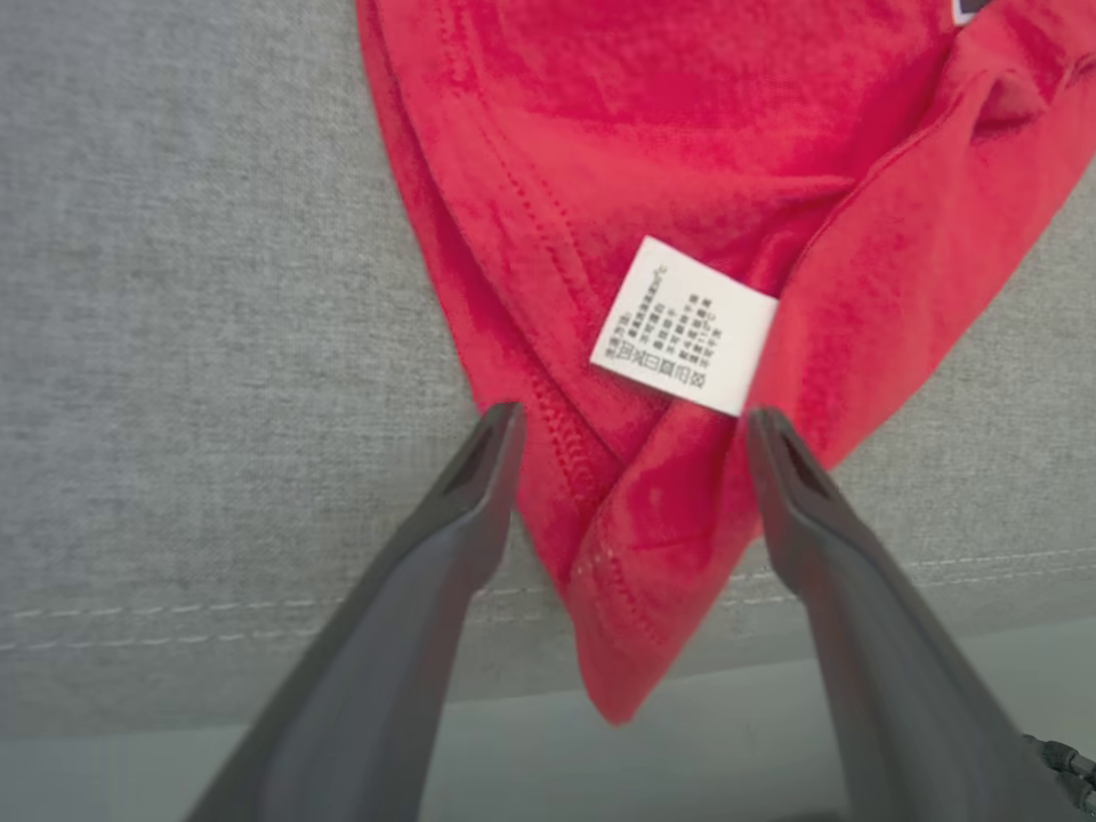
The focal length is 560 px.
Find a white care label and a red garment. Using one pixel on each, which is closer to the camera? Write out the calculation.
White care label: pixel (688, 321), depth ≈ 10.9 cm
Red garment: pixel (845, 144), depth ≈ 13.2 cm
Depths: 10.9 < 13.2
Closer: white care label
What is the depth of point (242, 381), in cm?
10.1
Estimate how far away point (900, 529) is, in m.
0.143
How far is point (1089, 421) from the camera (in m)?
0.161
